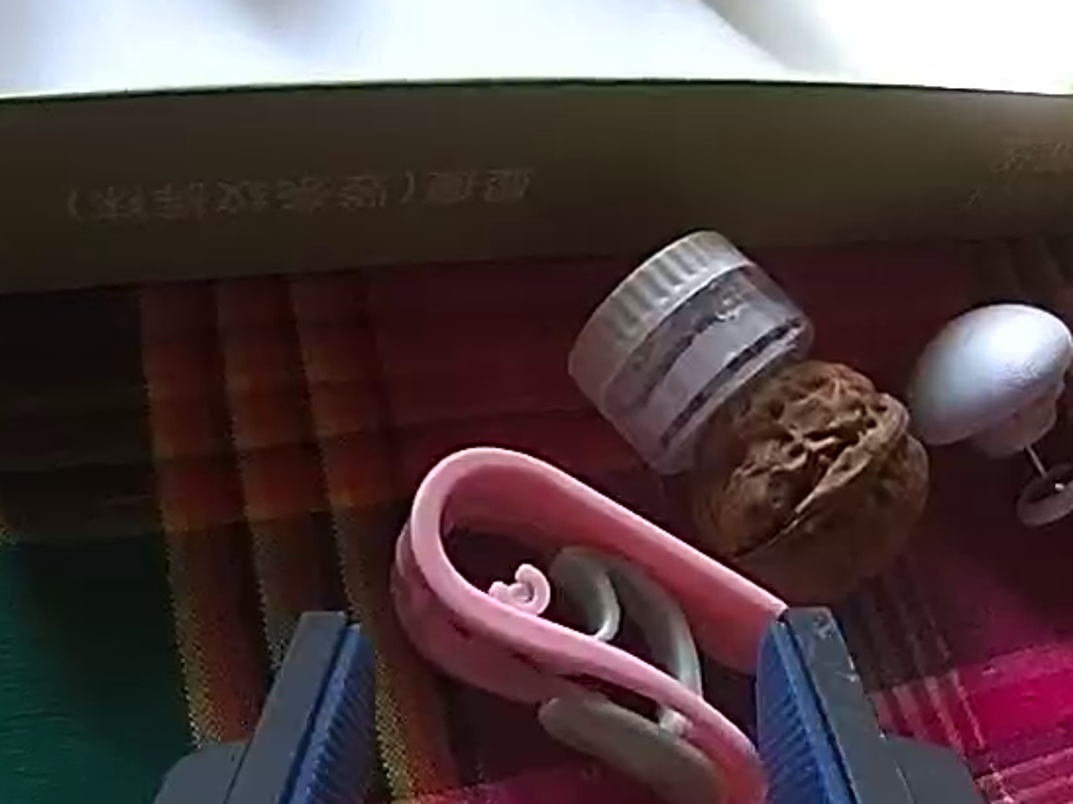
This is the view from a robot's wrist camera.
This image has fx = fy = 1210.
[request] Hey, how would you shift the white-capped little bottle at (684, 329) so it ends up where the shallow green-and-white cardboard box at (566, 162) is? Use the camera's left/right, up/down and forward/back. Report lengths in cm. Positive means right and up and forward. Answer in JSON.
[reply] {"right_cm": -1.4, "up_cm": 2.2, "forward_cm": 1.3}
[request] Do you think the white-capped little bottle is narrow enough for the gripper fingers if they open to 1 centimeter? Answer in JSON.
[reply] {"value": false}
